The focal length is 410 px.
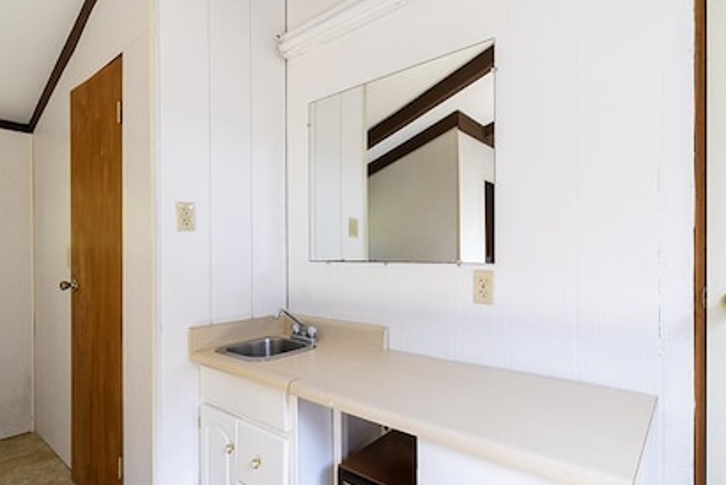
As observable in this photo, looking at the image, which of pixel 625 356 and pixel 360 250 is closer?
pixel 625 356

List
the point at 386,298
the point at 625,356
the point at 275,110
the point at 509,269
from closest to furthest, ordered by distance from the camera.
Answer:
the point at 625,356, the point at 509,269, the point at 386,298, the point at 275,110

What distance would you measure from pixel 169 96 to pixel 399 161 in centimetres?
92

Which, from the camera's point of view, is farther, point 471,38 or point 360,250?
point 360,250

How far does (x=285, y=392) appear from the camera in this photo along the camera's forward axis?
4.12 ft

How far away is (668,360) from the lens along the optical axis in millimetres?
1020

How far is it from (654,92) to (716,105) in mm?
138

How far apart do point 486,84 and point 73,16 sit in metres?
2.11

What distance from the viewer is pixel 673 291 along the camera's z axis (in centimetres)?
102

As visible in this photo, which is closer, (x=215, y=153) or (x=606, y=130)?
(x=606, y=130)

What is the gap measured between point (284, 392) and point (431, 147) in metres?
1.00

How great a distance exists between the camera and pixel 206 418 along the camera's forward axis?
1596 mm

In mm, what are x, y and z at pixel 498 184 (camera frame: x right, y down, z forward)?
(445, -183, 1327)

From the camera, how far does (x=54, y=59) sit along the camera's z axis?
7.77ft

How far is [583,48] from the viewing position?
1.17 metres

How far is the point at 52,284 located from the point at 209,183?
1.49 meters

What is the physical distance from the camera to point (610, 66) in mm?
1124

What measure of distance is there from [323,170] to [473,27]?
2.75 feet

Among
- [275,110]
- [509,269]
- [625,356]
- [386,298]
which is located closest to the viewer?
[625,356]

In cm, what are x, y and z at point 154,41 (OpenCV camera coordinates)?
(-77, -75, 161)

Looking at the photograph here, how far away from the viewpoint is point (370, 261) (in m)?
1.68

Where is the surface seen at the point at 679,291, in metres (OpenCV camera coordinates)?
(0.81, 0.13, 1.01)

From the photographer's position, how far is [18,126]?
2764 mm
